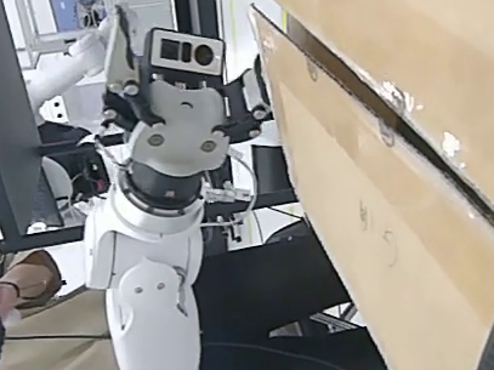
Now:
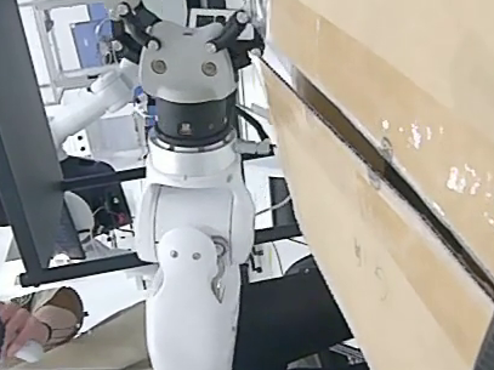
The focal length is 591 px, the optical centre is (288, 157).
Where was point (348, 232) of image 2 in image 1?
[353, 195]
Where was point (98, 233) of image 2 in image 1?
[77, 200]
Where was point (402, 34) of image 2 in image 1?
out of view
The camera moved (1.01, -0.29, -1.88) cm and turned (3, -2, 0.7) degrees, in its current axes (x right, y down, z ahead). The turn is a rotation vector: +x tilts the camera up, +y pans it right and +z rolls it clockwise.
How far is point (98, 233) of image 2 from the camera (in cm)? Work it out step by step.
Same point in image 1: (77, 200)
Lens distortion: small
Corrected for the turn = (77, 200) rotated by (-3, 2, -0.7) degrees = (100, 233)
Parallax in x = 100 - 98 = 2 px, too small to triangulate
Estimated depth ≈ 169.3 cm
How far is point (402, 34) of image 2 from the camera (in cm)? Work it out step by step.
Same point in image 1: out of view, so can't triangulate
Estimated depth ≈ 15.9 cm
